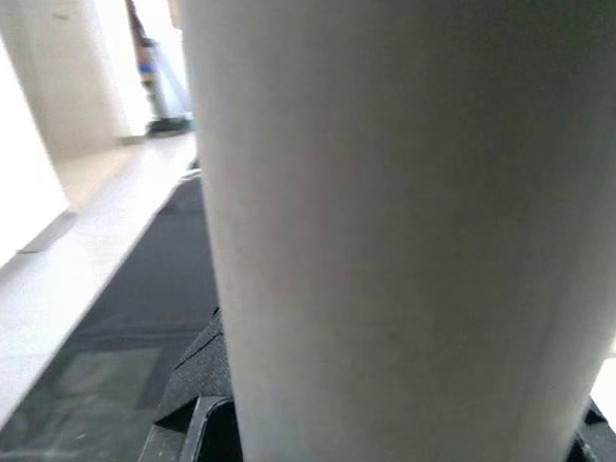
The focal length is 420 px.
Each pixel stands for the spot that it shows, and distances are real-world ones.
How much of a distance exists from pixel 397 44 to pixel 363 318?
0.027 m

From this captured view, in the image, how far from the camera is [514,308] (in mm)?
42

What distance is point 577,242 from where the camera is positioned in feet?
0.131

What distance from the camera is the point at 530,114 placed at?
0.034 metres

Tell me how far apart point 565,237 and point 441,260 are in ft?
0.039

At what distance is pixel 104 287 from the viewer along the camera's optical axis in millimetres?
352

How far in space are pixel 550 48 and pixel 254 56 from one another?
2.4 cm

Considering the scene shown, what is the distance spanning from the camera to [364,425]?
2.03 inches

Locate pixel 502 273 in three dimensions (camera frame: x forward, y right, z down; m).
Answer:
(0.040, 0.019, 0.004)

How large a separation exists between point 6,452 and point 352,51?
281 mm

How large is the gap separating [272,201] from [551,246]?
2.7 cm

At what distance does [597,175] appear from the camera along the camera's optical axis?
3.7 cm

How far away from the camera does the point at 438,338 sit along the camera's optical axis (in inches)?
1.72

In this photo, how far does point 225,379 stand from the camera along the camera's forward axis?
0.064m

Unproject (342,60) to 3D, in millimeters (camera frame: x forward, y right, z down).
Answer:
(34, 3, -14)

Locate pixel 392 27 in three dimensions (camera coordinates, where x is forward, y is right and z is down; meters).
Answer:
(0.032, 0.006, -0.016)

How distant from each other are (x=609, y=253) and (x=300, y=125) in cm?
3.4

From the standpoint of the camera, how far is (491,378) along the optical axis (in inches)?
1.84
